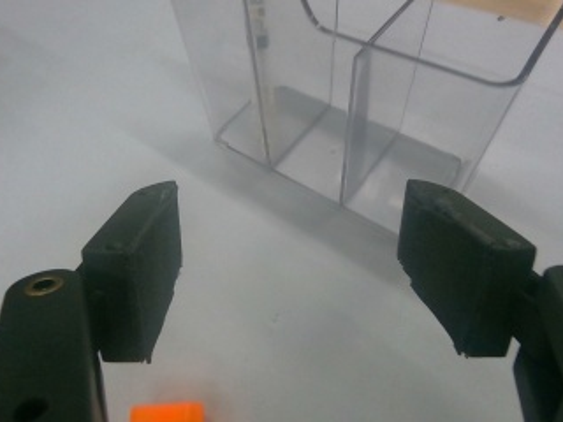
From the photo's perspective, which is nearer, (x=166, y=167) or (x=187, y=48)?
(x=187, y=48)

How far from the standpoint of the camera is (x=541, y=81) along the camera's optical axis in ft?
0.727

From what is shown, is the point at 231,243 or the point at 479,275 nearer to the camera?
the point at 479,275

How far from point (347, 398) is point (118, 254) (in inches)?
4.20

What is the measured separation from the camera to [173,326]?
0.156 meters

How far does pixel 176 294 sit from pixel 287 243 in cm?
5.4

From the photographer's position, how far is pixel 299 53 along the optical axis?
12.5 centimetres

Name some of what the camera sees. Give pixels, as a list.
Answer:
- clear organizer [366, 106]

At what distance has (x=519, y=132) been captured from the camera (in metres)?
0.202

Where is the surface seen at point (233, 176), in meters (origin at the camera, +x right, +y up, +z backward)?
(-0.025, 0.018, -0.197)

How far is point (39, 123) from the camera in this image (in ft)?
0.758

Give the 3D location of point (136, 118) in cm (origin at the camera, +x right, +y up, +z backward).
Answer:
(-8.8, 5.6, -22.7)

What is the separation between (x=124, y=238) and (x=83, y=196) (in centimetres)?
14.5

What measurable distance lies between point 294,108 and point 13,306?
11.5cm

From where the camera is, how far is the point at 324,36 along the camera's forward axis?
0.374 feet

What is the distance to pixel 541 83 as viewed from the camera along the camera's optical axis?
22.0 centimetres

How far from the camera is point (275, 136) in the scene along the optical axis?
172 mm

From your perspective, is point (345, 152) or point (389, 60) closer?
point (389, 60)
